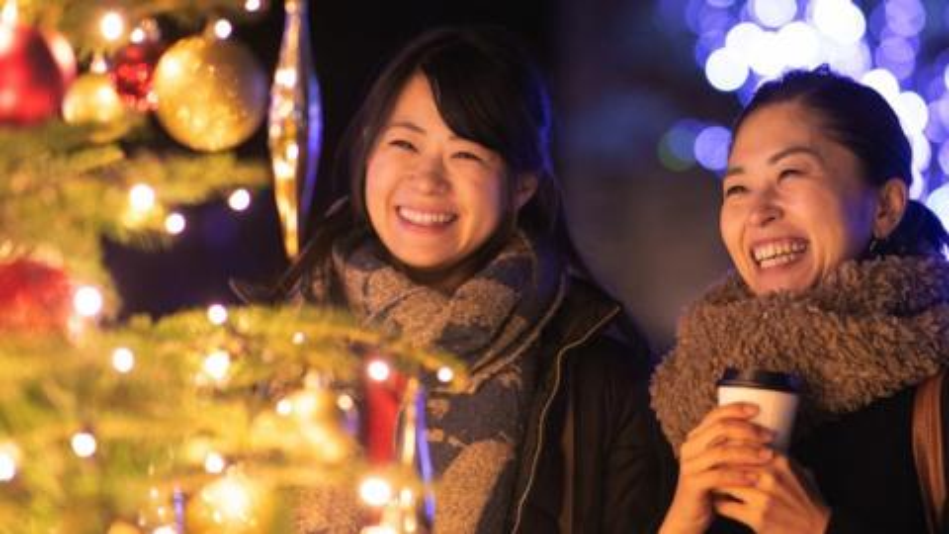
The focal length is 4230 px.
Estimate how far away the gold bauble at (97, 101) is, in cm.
353.3
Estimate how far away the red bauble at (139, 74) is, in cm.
363.6
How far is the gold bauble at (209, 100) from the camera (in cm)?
363.2
